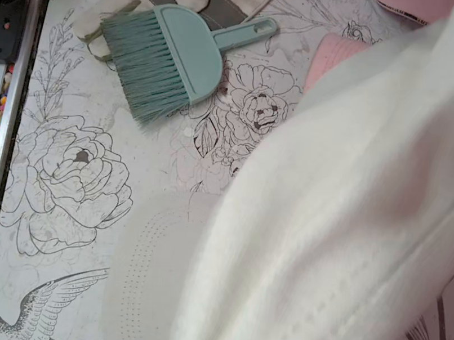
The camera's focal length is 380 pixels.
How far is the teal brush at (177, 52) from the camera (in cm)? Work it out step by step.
Actual span ≈ 19.3 cm
Edges: (118, 74), (272, 18)
Apparent span = √((272 − 118)² + (74 − 18)²) = 164 px
Depth = focal length × actual span ÷ apparent span = 380 × 19.3 ÷ 164 = 44.7 cm
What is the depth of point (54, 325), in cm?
34.6
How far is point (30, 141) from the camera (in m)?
0.401
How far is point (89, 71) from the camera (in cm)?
42.8
